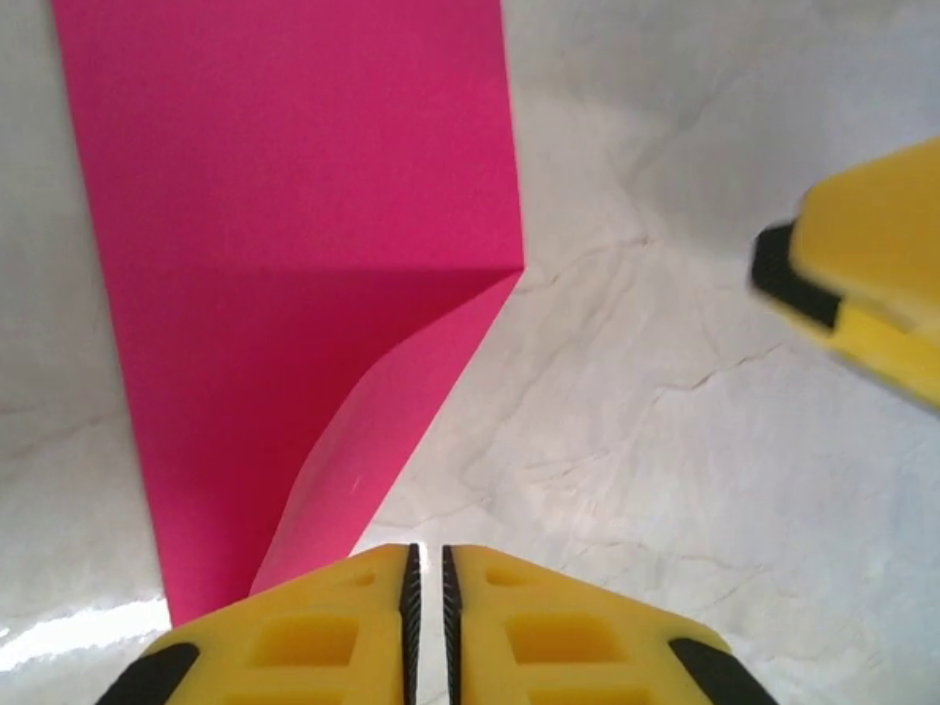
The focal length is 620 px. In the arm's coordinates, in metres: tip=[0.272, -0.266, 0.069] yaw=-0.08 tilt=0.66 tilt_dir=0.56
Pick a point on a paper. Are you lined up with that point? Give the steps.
Paper: pixel (293, 124)
Where the gripper would land if lowered vertically: (305, 485)
Offset right in the picture ≈ -0.002 m
Offset up in the picture ≈ 0.077 m
Picture right, in the arm's axes = (cos(yaw), sin(yaw)) = (cos(-0.08), sin(-0.08)) = (0.997, -0.080)
Picture up, in the arm's axes = (-sin(yaw), cos(yaw)) = (0.080, 0.997)
Move = offset right × picture right + offset up × picture up = -0.002 × (0.997, -0.080) + 0.077 × (0.080, 0.997) = (0.004, 0.077) m
New position = tip + move = (0.272, -0.266) + (0.004, 0.077) = (0.276, -0.189) m
Distance to move = √(0.004² + 0.077²) = 0.077 m
Lined up (within 0.02 m)? 0.077 ≥ 0.02, so no
